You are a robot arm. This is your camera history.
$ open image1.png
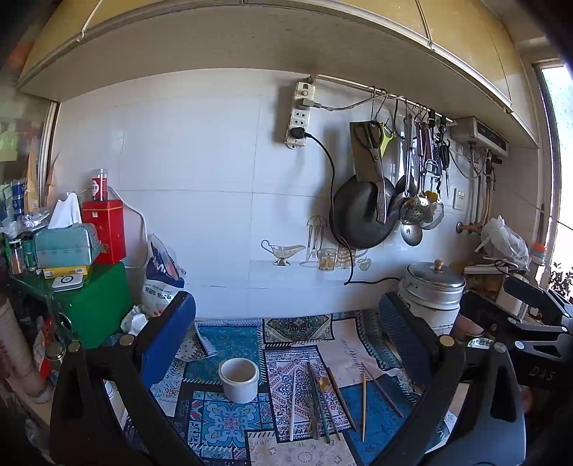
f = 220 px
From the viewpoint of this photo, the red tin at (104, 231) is 47.9 cm away.
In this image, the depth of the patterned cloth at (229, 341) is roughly 63.2 cm.
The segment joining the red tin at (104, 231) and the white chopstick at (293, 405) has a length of 69.1 cm.
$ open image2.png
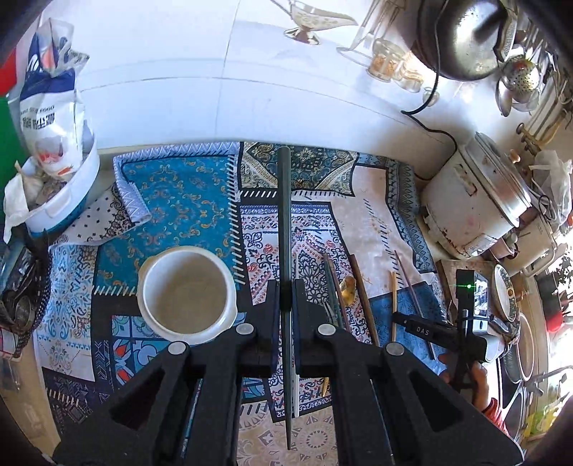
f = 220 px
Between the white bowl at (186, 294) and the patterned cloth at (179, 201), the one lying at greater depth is the patterned cloth.
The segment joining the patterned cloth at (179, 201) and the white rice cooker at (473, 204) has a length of 56.9 cm.
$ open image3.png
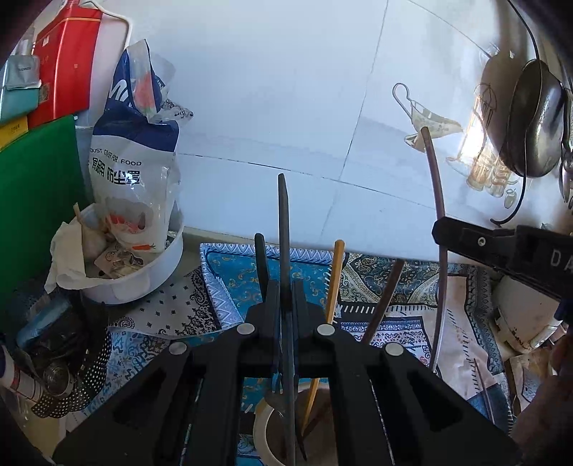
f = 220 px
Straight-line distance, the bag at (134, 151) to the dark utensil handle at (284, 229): 15.5 cm.
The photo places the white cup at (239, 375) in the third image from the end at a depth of 43.8 cm.
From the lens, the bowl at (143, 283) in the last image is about 18.8 cm away.
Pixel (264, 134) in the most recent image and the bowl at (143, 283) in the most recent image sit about 22.4 cm from each other.
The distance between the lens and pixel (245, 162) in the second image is 38.8 cm.
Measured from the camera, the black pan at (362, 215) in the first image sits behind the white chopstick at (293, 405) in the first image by 18.4 cm.
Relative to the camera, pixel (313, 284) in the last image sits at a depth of 36.2 cm.
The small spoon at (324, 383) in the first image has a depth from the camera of 47.8 cm.
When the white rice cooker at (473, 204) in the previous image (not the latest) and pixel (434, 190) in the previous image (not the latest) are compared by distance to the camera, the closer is the white rice cooker at (473, 204) in the previous image (not the latest).
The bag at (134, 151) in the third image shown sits 15.5 cm from the camera.
